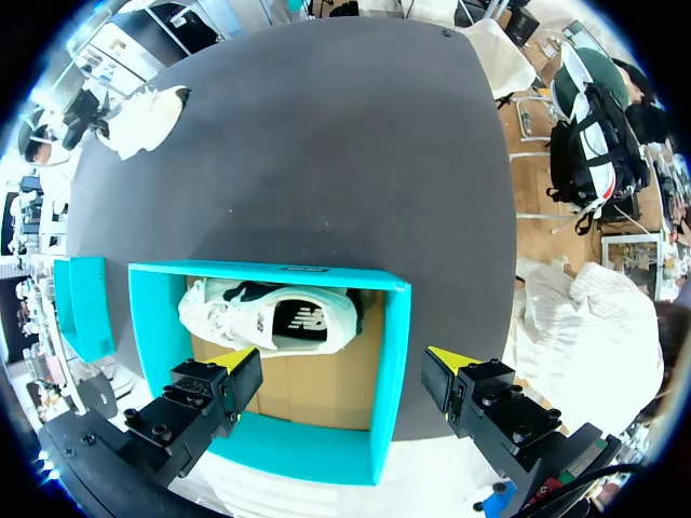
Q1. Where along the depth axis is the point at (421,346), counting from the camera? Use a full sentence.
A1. The camera is separated from the point at (421,346) by 0.333 meters.

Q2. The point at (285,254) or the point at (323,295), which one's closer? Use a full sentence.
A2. Measured from the camera, the closer of the point at (323,295) and the point at (285,254) is the point at (323,295).

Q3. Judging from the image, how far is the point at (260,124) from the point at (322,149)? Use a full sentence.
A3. The point at (322,149) lies at a distance from the point at (260,124) of about 0.136 meters.

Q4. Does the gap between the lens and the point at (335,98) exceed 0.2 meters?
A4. Yes.

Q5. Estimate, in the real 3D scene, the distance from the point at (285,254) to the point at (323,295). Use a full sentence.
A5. The actual distance between the point at (285,254) and the point at (323,295) is close to 0.123 meters.

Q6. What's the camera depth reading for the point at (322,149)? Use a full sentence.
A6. The point at (322,149) has a depth from the camera of 0.334 meters.

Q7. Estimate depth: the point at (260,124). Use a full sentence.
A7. The point at (260,124) sits 0.340 meters from the camera.

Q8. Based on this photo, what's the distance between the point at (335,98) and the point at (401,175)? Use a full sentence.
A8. The direct distance between the point at (335,98) and the point at (401,175) works out to 0.189 meters.

